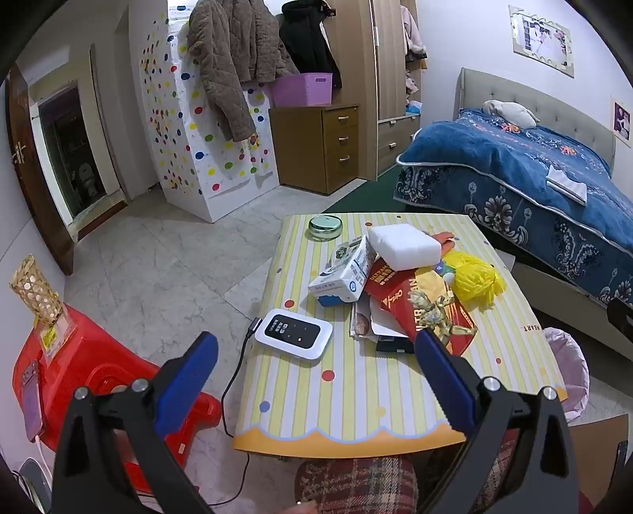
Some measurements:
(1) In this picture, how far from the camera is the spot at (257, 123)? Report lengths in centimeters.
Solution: 135.1
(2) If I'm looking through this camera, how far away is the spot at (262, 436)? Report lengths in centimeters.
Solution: 21.6
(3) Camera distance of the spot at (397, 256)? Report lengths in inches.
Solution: 10.8
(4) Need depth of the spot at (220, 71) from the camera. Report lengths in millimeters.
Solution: 856
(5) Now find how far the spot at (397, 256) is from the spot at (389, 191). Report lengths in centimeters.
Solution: 141.1
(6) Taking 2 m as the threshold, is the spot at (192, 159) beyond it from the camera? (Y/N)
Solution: N.
